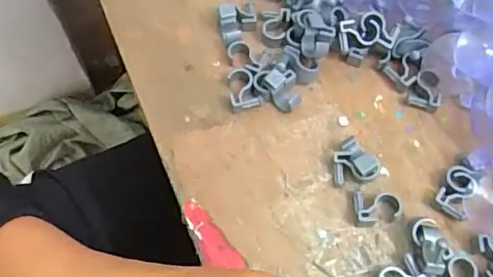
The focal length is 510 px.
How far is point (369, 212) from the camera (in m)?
0.27
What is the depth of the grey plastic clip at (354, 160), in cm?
28.7
